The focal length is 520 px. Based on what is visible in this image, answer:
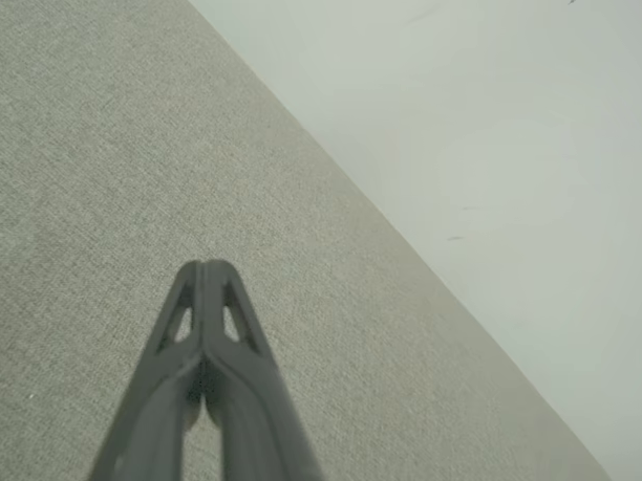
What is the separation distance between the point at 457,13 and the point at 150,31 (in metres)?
0.369

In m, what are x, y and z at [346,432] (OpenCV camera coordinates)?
(0.011, 0.091, 0.258)

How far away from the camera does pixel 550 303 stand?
0.784 m

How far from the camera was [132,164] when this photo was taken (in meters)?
0.223

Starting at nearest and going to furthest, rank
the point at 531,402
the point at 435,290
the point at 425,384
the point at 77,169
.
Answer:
1. the point at 77,169
2. the point at 425,384
3. the point at 435,290
4. the point at 531,402

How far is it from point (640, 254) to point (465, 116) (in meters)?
0.293

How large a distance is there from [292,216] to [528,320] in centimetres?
58.4

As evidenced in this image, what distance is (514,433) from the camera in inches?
17.56

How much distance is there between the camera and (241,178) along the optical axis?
29.1 centimetres

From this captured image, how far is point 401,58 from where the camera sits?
0.588 meters

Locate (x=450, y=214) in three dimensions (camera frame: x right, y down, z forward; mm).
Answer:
(157, -34, 705)

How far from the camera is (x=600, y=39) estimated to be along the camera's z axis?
577 mm

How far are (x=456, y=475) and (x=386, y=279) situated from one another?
0.129 metres

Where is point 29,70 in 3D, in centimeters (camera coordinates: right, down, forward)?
(-12.5, -7.4, 20.0)

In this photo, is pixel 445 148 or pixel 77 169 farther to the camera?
pixel 445 148

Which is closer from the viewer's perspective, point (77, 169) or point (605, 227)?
point (77, 169)

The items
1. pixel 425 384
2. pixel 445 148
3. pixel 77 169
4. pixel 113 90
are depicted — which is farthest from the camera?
pixel 445 148

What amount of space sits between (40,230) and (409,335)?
261 mm

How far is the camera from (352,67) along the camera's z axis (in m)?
0.594

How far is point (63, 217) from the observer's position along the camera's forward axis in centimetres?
18.0

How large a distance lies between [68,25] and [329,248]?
0.654ft

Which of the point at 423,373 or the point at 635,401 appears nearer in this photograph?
the point at 423,373

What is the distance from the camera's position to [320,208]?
1.186ft
